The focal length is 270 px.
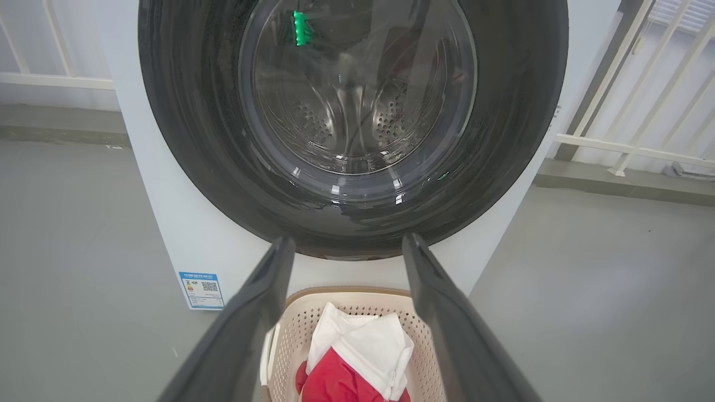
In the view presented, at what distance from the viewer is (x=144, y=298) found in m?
0.534

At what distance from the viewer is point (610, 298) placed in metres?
0.842

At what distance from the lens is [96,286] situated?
0.532m

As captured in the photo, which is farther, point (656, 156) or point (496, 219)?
point (656, 156)

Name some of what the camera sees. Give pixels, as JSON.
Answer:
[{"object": "steel drum", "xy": [357, 111]}]

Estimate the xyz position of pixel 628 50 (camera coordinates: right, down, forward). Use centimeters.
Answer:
(112.6, -68.0, 105.1)

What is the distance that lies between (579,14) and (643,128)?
1.398m

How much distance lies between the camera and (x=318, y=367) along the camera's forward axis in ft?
1.475

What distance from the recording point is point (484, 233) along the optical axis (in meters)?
0.467

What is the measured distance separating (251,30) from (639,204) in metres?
1.875

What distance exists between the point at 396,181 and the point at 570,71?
26.4 cm

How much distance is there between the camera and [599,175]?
1.299 m

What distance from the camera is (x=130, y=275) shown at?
0.566 metres

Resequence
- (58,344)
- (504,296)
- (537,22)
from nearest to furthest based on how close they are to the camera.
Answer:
(537,22) → (58,344) → (504,296)

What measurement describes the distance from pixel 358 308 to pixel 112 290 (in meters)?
0.501

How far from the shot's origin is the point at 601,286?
0.884 m

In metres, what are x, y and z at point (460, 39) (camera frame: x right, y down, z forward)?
(0.128, -0.219, 0.335)

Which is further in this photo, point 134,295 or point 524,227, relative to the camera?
point 524,227
